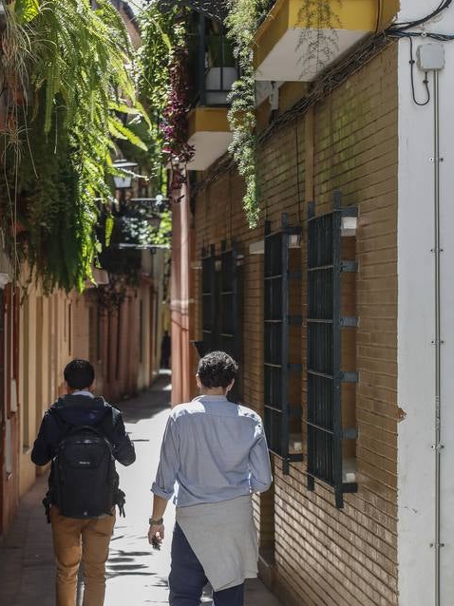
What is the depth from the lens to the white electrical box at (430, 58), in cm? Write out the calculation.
Edge pixels: (430, 41), (430, 72)
True size across the view ≈ 14.8 cm
Size in the image = 72 - 41 = 31 px
Focal length ≈ 1200 px
Depth = focal length * true size / size in the image = 1200 * 14.8 / 31 = 572.9 cm
